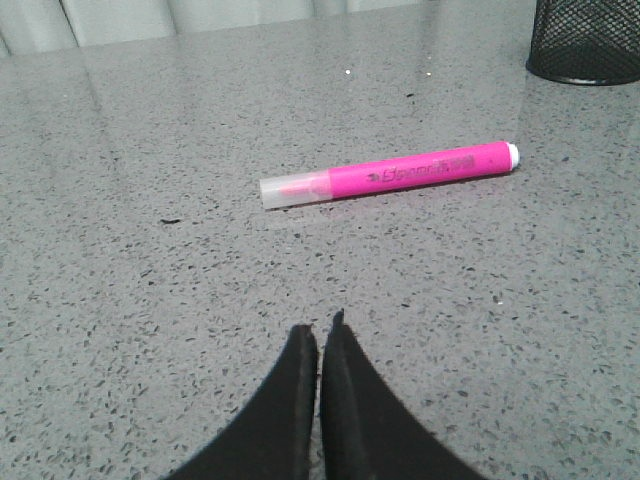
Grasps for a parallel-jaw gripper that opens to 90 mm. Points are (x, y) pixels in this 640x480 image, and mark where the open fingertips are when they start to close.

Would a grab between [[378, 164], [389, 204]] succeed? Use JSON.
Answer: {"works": true}

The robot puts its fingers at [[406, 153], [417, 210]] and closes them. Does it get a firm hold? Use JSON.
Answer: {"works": true}

